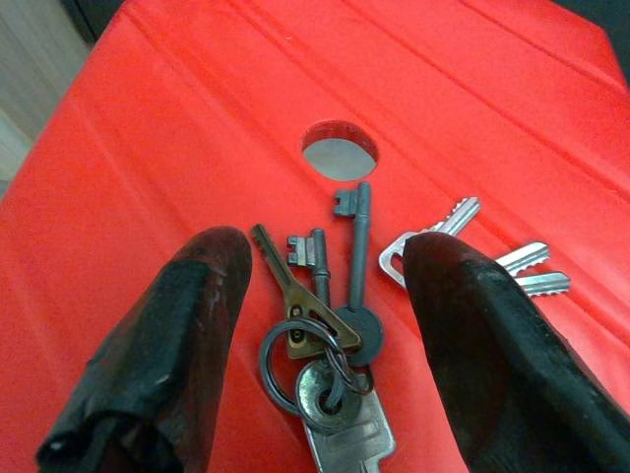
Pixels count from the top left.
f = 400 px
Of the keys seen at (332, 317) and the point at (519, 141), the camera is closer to the keys seen at (332, 317).
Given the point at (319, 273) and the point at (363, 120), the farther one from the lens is the point at (363, 120).
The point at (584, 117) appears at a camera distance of 157 millimeters.
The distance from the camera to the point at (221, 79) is 173 millimeters.
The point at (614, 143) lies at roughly 150 millimeters from the camera.
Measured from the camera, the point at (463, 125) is 157 millimeters away.
